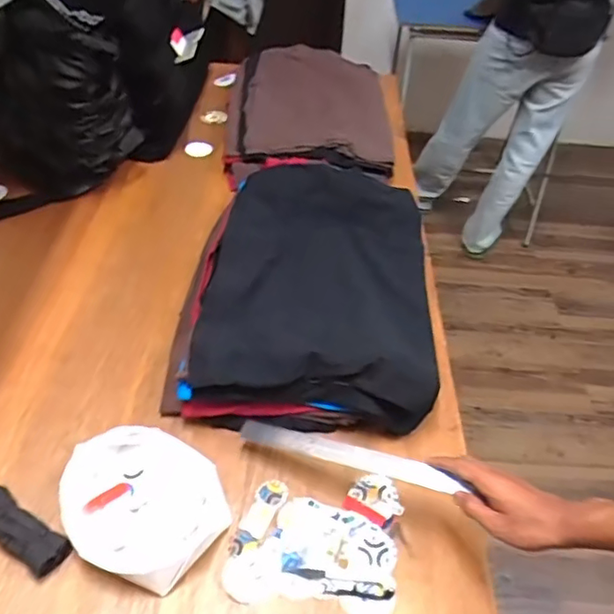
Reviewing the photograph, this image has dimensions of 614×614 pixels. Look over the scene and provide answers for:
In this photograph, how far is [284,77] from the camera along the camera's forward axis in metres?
1.418

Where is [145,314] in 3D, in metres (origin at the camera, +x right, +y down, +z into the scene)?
(-0.262, 0.013, 0.923)

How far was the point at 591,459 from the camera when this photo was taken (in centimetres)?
172.3

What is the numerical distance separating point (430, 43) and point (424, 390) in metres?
1.545

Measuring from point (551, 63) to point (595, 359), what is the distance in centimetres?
99.6

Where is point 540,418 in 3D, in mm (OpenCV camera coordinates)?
(740, 355, 1795)

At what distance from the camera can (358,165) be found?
3.770 ft

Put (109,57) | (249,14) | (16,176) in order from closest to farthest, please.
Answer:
(109,57), (16,176), (249,14)

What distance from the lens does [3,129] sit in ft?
3.608

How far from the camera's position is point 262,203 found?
101.0cm

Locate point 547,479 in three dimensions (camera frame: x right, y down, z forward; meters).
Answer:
(0.714, 0.513, 1.680)

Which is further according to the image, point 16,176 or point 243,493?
point 16,176

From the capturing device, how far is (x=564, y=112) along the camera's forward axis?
1.936 m

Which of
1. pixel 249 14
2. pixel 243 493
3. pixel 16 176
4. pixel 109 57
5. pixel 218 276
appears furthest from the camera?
pixel 249 14

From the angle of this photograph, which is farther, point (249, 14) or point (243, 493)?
point (249, 14)

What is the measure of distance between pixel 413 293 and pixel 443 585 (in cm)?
44.5

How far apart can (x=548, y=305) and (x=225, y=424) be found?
5.677 feet

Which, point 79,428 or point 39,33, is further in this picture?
point 39,33

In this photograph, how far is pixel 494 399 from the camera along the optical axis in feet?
5.962

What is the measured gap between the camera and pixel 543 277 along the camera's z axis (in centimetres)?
228.0

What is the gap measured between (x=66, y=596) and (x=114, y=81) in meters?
0.831

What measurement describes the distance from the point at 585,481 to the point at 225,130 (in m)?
1.422

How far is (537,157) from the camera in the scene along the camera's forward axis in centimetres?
206.7
